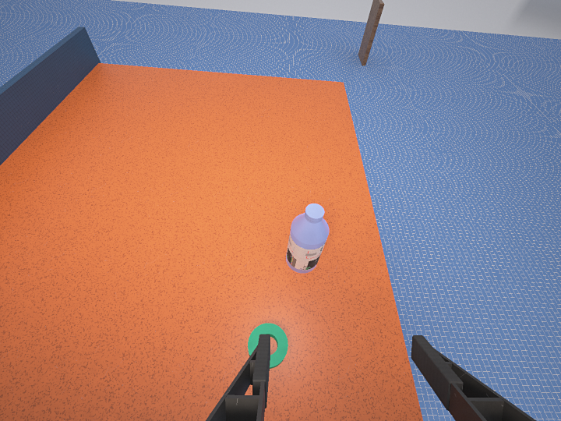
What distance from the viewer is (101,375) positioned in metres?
0.406

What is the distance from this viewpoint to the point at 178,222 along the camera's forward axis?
582mm

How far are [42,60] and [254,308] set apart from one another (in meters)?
0.903

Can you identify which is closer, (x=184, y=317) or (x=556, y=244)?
(x=184, y=317)

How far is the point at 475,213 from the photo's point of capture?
1859 mm

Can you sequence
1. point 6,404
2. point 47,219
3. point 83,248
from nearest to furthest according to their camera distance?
point 6,404 < point 83,248 < point 47,219

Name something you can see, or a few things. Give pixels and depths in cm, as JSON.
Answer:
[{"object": "bottle", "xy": [307, 239], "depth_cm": 43.7}]

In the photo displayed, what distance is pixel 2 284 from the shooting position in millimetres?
478

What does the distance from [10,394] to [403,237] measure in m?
1.762

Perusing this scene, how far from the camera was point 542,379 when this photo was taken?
1256mm

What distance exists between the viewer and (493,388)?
4.002ft

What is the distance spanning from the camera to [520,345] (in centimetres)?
134.2

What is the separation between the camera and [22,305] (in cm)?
45.9

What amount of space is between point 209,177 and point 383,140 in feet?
6.598

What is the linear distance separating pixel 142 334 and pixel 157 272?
4.33 inches

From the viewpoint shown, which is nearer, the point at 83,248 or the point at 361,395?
the point at 361,395

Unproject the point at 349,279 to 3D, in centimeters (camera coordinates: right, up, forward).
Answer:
(13.7, -13.7, 52.8)

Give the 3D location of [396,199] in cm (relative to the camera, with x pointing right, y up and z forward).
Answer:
(82.9, 8.0, 189.0)
